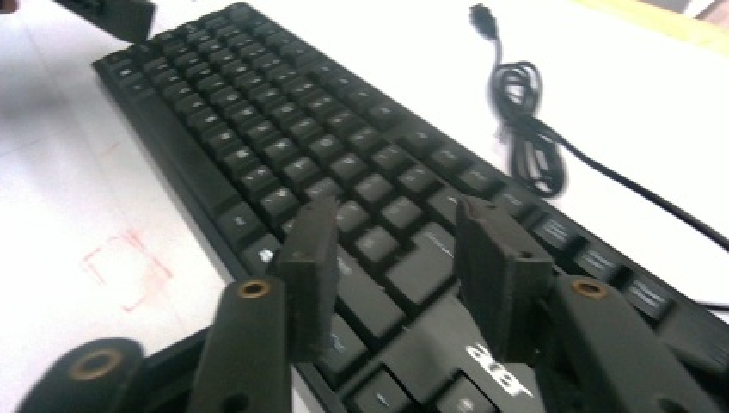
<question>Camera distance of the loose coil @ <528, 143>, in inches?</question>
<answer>8.3 inches.</answer>
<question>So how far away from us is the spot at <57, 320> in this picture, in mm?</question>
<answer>162 millimeters.</answer>
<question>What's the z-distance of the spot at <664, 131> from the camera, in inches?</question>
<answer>8.9 inches.</answer>
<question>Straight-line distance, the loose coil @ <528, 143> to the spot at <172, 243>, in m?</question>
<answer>0.198 meters.</answer>
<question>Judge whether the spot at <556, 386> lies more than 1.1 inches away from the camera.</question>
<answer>Yes.</answer>
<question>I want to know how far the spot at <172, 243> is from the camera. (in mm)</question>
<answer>186 millimeters.</answer>
